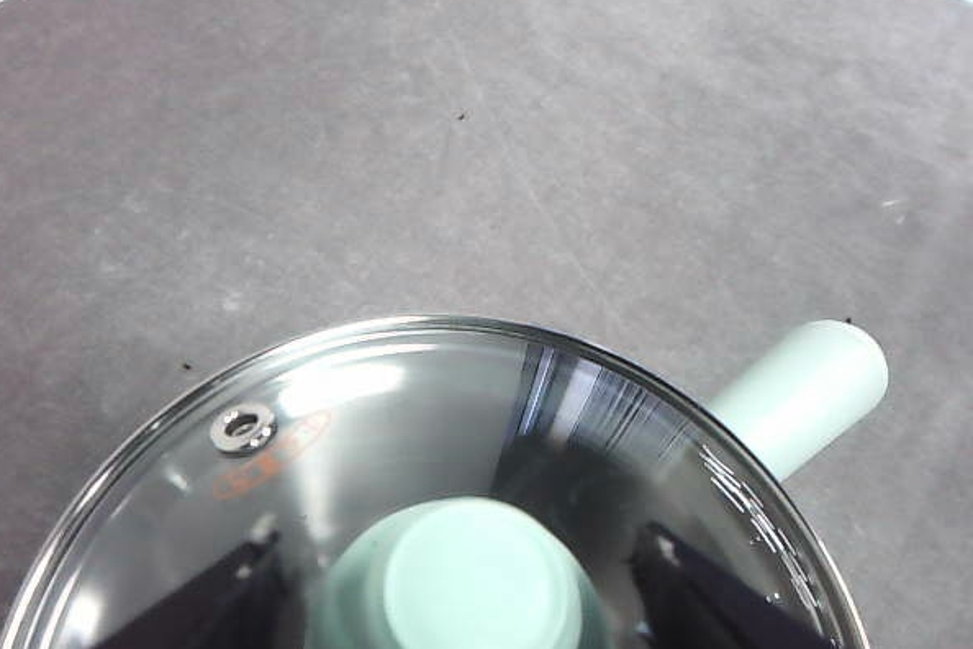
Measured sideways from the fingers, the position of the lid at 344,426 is 2.7 cm left.
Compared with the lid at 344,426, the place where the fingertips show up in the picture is lower.
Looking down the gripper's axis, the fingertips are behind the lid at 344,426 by 4.8 cm.
